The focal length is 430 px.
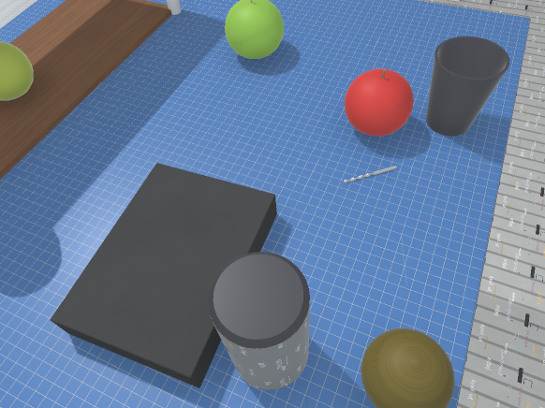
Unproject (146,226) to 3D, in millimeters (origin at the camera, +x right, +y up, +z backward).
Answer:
(-122, -22, -411)

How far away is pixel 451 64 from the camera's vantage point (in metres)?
0.49

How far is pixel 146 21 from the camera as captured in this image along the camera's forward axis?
2.203ft

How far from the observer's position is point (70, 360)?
1.235ft

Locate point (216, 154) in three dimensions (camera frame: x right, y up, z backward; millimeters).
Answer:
(-67, 59, -509)

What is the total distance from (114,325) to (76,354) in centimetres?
6.0

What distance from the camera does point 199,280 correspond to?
374 millimetres

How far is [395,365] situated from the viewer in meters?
0.30

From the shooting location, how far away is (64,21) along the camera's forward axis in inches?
27.12

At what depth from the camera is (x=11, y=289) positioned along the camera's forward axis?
42.1 centimetres

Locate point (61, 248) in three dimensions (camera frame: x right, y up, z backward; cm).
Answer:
(-22.3, -4.7, -44.6)

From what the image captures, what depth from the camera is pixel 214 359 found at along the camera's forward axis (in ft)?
1.21

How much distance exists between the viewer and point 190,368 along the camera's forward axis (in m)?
0.33

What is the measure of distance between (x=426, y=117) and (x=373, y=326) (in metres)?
0.27

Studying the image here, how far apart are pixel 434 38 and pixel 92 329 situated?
1.880ft

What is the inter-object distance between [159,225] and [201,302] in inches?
3.71

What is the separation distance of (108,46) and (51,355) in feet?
1.50

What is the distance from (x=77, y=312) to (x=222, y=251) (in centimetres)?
13.4
